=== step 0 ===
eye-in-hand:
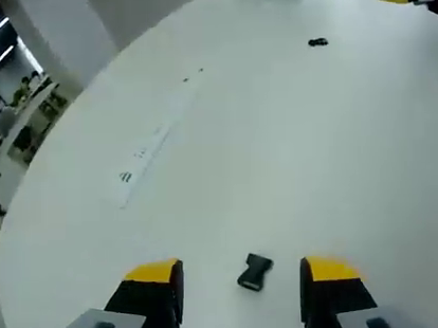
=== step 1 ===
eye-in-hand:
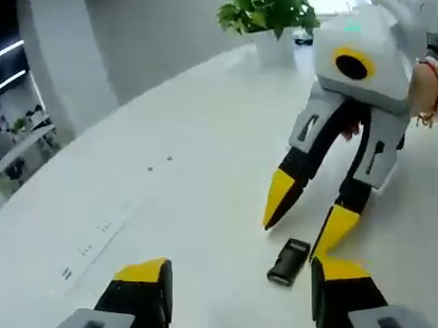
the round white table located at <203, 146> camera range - 35.1 cm
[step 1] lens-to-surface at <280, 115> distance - 36.5 cm
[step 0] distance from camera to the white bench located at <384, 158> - 16.7 cm
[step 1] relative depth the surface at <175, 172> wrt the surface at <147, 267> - 21.8 cm
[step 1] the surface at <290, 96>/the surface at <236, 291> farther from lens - The surface at <290, 96>
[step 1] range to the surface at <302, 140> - 17.0 cm
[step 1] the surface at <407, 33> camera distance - 8.2 cm
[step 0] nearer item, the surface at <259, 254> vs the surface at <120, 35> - The surface at <259, 254>
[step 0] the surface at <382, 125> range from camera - 18.5 cm
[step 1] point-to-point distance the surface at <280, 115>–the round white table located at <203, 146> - 14.1 cm
